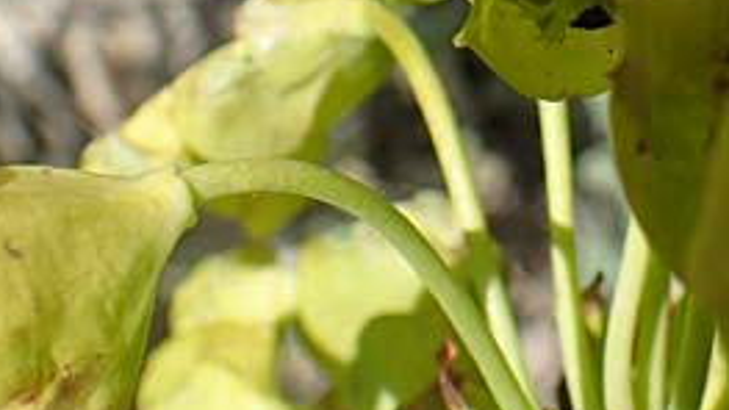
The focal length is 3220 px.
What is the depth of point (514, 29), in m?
0.177
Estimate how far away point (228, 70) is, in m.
0.209
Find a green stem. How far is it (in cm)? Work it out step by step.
Pixel: (455, 178)
Opposite edges: (378, 1), (530, 394)
Apparent size = √((530 − 378)² + (394 − 1)²) = 421 px
Real size ≈ 2.7 cm
Distance from the camera = focal length × real size / apparent size = 3220 × 2.7 / 421 = 20.7 cm
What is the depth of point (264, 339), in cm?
22.5
